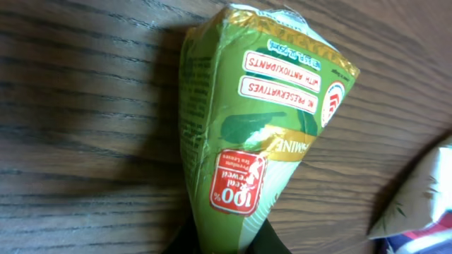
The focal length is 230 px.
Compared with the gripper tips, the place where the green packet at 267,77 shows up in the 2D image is higher.
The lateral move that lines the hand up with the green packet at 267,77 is 1.2 cm to the right.
